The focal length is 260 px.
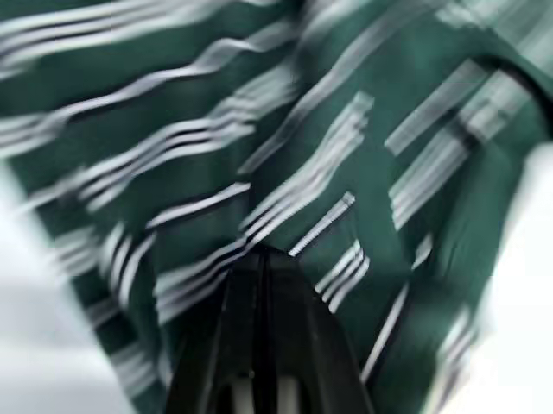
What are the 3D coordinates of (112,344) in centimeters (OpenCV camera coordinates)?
(-6.2, 4.6, 10.0)

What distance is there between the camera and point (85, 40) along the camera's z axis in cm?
10.6

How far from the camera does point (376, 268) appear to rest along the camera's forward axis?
103mm

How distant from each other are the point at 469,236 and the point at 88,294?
16.7 centimetres

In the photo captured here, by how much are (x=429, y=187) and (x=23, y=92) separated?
0.175 metres

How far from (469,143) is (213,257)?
131 mm

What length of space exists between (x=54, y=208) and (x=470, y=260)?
181mm

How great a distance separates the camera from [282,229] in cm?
9.5

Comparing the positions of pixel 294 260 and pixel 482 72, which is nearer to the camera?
pixel 294 260

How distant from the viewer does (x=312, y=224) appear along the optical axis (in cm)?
9.8

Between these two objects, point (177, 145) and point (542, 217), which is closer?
point (177, 145)

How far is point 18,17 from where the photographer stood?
0.334 feet

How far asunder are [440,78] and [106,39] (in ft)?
0.486

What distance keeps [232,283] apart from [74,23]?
4.96 inches

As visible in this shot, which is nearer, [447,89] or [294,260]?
[294,260]

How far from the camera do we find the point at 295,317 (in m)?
0.061

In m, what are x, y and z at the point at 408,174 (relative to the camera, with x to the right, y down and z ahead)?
(0.059, -0.022, 0.116)

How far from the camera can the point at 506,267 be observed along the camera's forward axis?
0.134 m

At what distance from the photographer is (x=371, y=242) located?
10.4 centimetres

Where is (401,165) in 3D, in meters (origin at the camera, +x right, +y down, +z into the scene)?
(0.056, -0.026, 0.115)

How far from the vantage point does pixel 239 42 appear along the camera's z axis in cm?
10.8
